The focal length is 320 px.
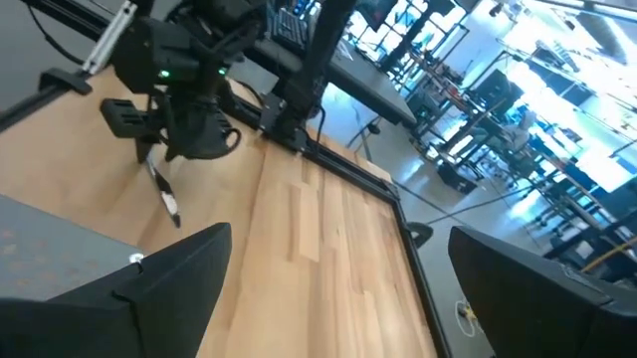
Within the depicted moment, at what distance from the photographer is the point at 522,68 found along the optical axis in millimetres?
4699

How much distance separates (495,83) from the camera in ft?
14.14

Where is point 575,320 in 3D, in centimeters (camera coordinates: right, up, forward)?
(4.9, -2.6, 6.0)

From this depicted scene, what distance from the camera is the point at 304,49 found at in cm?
114.2

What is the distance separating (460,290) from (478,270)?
9.411 ft

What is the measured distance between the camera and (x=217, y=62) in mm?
373

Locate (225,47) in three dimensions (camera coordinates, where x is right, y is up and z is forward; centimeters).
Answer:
(-10.3, 15.2, 36.4)

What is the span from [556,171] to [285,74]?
5.13 metres

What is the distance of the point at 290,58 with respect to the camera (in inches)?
42.52

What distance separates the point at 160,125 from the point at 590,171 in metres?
5.58

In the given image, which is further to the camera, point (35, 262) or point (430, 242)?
point (430, 242)

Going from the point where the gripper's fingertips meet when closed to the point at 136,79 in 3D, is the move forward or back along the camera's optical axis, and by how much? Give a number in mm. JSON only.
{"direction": "forward", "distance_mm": 228}

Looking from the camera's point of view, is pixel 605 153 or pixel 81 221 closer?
pixel 81 221

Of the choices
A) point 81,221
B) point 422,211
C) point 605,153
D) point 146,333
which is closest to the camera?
point 146,333

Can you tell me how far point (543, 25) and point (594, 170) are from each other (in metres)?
2.17

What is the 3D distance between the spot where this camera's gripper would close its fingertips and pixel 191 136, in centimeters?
37.0

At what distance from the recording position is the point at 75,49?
0.59 m

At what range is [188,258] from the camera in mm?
77

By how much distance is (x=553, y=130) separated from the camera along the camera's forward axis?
15.463ft

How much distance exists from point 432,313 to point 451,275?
2313 millimetres

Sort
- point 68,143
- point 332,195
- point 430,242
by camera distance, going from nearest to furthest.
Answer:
point 68,143, point 332,195, point 430,242

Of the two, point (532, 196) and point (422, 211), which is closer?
point (422, 211)

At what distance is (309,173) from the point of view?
0.76m

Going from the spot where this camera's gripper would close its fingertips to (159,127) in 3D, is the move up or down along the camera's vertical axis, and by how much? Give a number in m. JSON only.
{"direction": "up", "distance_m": 0.090}

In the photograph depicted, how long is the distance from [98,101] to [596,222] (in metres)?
3.34

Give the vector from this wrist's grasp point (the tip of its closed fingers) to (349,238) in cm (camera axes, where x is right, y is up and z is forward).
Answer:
(6.0, -9.9, 56.0)

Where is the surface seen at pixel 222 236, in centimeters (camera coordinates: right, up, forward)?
(-2.8, -1.7, 9.7)
